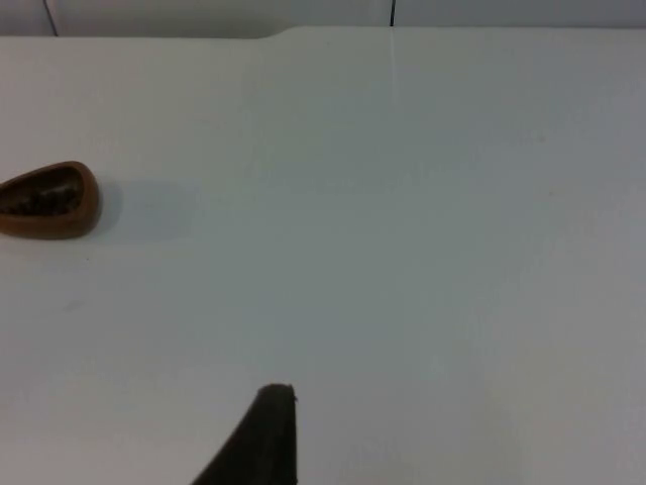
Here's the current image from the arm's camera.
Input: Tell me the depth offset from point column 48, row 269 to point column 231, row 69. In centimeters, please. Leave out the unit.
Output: 18.3
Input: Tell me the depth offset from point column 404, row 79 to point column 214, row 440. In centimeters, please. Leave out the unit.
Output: -26.3
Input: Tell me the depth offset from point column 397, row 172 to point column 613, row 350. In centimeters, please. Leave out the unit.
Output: -12.2
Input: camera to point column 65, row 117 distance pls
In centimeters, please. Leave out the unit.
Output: 61.7
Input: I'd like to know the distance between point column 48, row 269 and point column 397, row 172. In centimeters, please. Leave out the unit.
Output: 31.0
